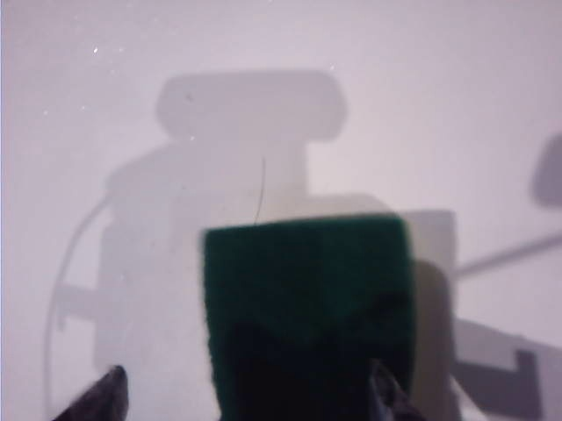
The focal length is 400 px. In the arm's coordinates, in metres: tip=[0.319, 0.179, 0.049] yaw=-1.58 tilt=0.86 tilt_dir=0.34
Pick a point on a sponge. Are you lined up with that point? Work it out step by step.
Sponge: pixel (307, 290)
Going straight down, the gripper lands at: (301, 351)
Error right in the picture ≈ 0.002 m
Error up in the picture ≈ 0.018 m
Picture right, in the arm's axes = (cos(yaw), sin(yaw)) = (cos(-1.58), sin(-1.58)) = (-0.009, -1.000)
Picture up, in the arm's axes = (-sin(yaw), cos(yaw)) = (1.000, -0.009)
Move = error right × picture right + error up × picture up = 0.002 × (-0.009, -1.000) + 0.018 × (1.000, -0.009) = (0.018, -0.002) m
Goal = tip + move = (0.319, 0.179) + (0.018, -0.002) = (0.337, 0.177) m
Length of the move = √(0.018² + (-0.002)²) = 0.018 m
Lined up (within 0.02 m)? 0.018 < 0.02, so yes
